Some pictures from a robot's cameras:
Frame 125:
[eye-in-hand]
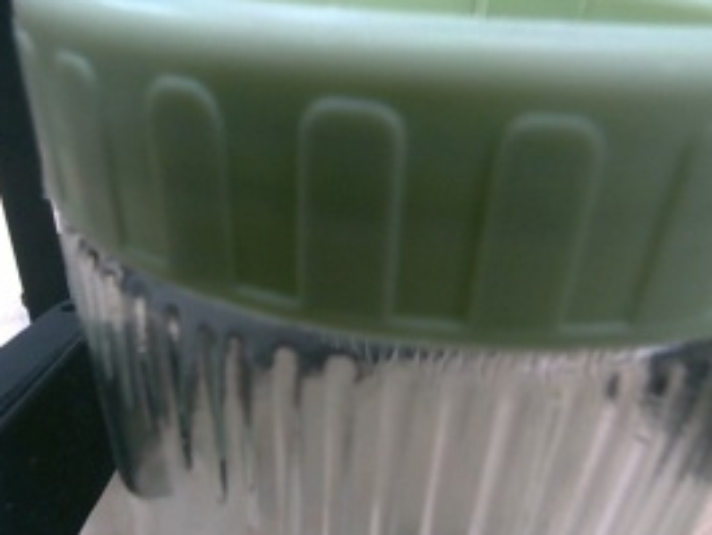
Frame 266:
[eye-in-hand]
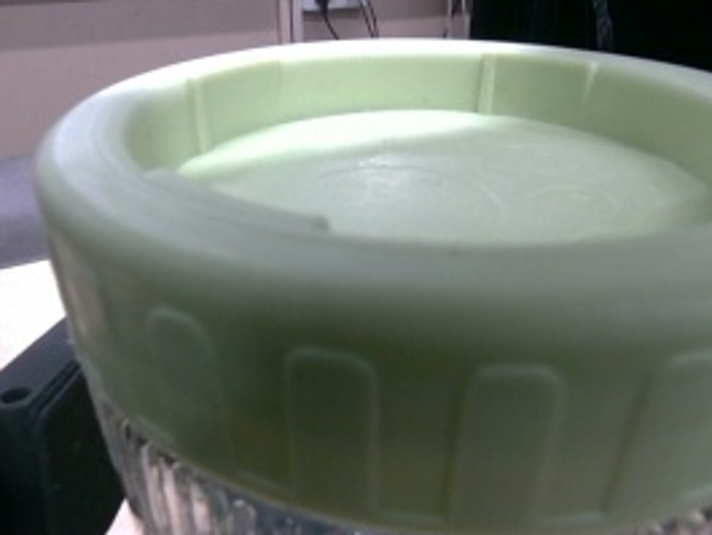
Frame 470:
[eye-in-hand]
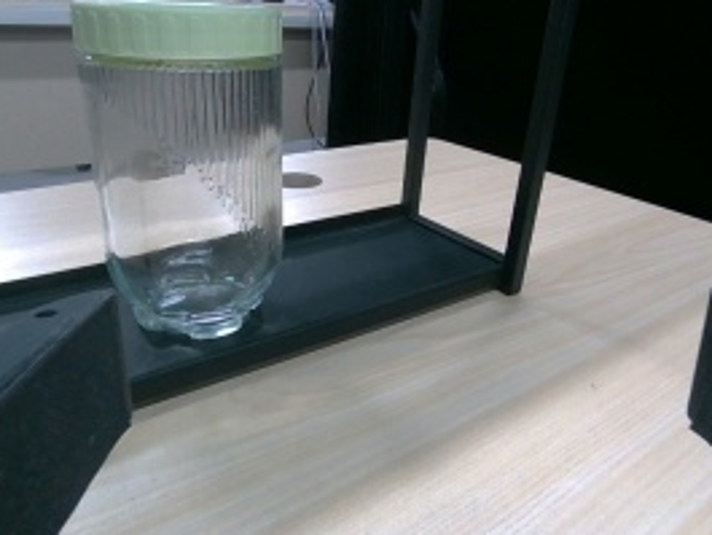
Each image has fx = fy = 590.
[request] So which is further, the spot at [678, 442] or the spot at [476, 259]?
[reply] The spot at [476, 259]
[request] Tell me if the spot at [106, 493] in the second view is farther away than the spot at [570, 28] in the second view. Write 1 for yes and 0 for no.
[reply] 0
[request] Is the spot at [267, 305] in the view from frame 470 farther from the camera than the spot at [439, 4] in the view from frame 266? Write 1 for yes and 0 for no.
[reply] 0
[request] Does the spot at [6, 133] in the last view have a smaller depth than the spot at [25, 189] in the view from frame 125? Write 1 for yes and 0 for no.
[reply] 0
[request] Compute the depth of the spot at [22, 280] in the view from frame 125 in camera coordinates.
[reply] 14.2cm
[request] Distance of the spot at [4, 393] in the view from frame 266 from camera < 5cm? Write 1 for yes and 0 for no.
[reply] 0
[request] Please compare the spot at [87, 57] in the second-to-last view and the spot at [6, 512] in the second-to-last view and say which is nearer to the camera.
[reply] The spot at [6, 512] in the second-to-last view
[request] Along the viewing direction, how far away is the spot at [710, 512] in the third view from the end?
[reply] 16.8cm
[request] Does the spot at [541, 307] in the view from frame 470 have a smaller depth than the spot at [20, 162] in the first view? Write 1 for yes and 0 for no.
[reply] 0
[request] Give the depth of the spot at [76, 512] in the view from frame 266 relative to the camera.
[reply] 7.5cm
